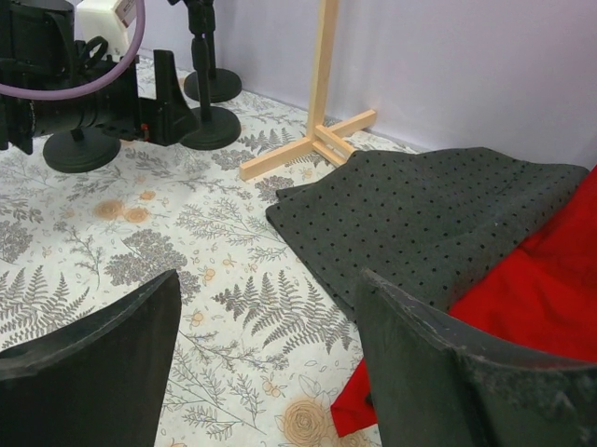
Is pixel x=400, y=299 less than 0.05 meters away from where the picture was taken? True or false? False
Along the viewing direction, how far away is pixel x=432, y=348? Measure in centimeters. 7.9 centimeters
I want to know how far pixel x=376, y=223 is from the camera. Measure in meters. 0.509 meters
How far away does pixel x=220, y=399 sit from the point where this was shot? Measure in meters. 0.371 meters
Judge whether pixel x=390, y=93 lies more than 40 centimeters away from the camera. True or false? True
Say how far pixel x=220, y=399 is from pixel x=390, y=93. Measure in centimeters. 53.0 centimeters
